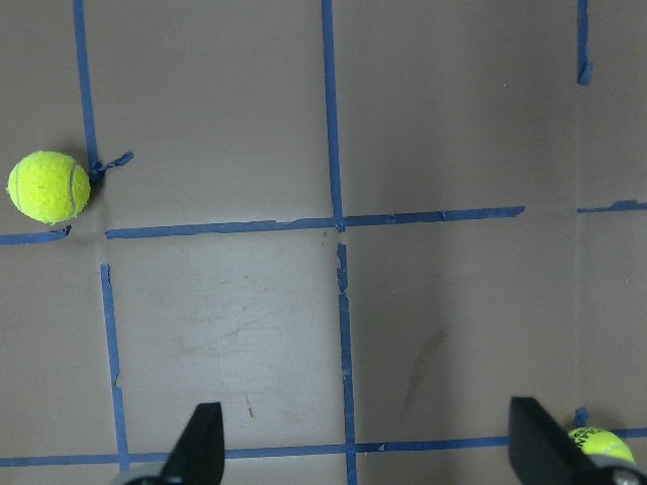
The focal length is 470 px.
[request] i need the depth for point (x=525, y=102)
Measure in m. A rough figure will do. Answer in JSON.
[reply] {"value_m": 0.46}
[request] More than 1 m between the camera and point (x=457, y=367)? Answer in JSON.
[reply] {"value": false}
[request] What distance is there between point (x=457, y=367) and point (x=256, y=66) in m? A rough figure will do. Answer in JSON.
[reply] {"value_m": 0.36}
[request] If I drew a straight line from point (x=525, y=102) to point (x=411, y=258), how long would it be in m? A rough figure will do. Answer in JSON.
[reply] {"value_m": 0.19}
[request] Tell me the distance from the camera to point (x=411, y=258). Measure in m. A rough figure will do. Answer in JSON.
[reply] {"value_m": 0.47}
[request] Calculate the distance from point (x=63, y=334) to point (x=369, y=431). Measure in m. A rough figure will do. Answer in JSON.
[reply] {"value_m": 0.33}
